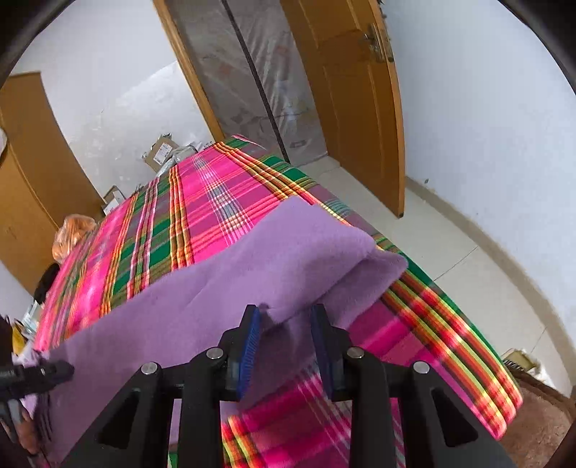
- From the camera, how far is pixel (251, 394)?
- 11.3 cm
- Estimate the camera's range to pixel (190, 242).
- 24.3 cm
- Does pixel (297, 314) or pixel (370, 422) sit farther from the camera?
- pixel (297, 314)
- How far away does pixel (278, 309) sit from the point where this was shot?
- 12.6 cm
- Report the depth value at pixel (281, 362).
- 12.0 cm
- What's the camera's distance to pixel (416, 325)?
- 11.1 cm
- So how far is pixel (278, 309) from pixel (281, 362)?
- 3.3 cm
